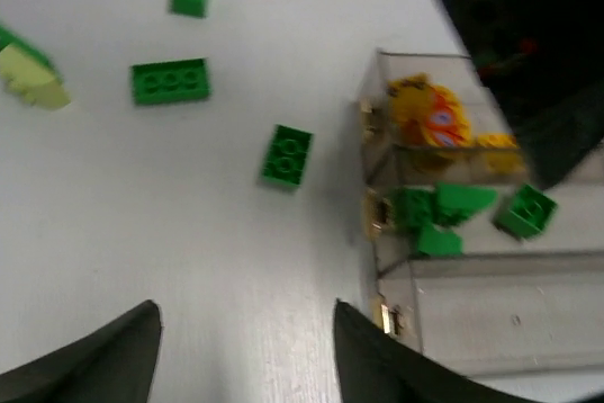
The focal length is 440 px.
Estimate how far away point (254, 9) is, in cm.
40.0
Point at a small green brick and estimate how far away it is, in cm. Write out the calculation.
Location: (180, 81)
Endpoints: (132, 86), (207, 78)
Size in pixels = √((207 - 132)² + (86 - 78)²) = 75 px
Physical size ≈ 6.2 cm
Distance from the camera = focal length × physical size / size in pixels = 440 × 6.2 / 75 = 36.4 cm
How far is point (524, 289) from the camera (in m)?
0.353
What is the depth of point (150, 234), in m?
0.340
